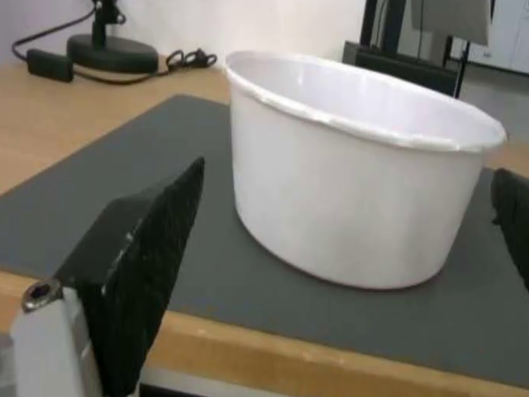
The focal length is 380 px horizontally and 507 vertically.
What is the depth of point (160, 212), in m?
0.099
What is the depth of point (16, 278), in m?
0.218
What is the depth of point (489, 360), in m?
0.239
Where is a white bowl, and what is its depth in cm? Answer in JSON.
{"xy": [357, 163], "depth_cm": 23.1}
